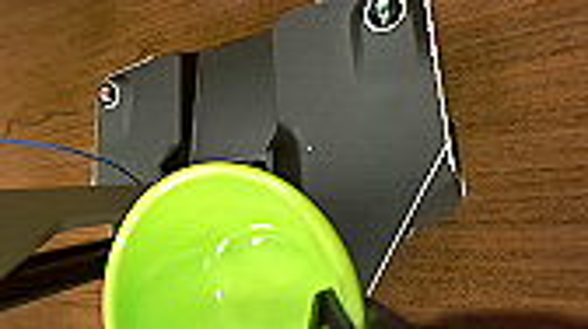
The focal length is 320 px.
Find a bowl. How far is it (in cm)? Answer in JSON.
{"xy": [229, 253], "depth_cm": 16.6}
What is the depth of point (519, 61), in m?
0.528
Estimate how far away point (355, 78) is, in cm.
43.9
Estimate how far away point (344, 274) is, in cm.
13.4
